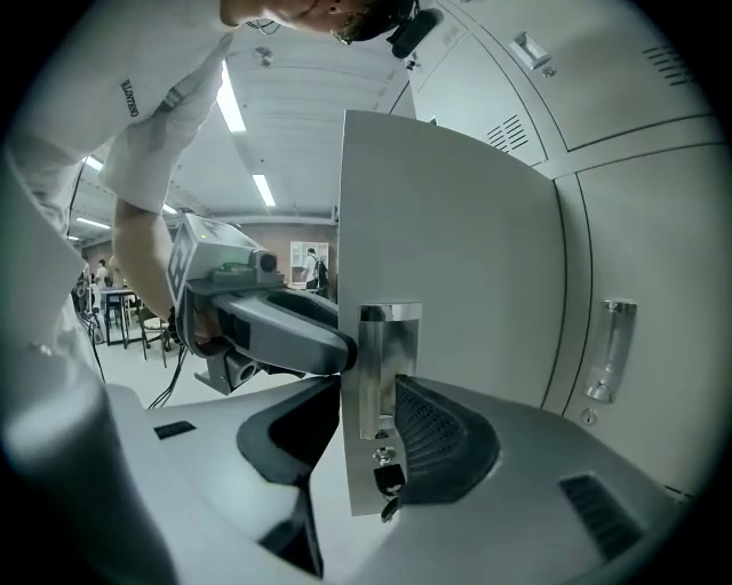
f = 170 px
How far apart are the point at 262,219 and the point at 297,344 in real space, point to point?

~5.18m

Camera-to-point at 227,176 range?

I'd estimate 2.33m.

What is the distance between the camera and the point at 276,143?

1.90m.

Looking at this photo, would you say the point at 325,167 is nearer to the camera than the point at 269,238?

yep

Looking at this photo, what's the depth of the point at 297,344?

The point at 297,344 sits about 0.09m away.

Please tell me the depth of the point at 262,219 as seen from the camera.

It's about 4.00m away.

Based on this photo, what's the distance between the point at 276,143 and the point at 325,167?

Roughly 0.97m.

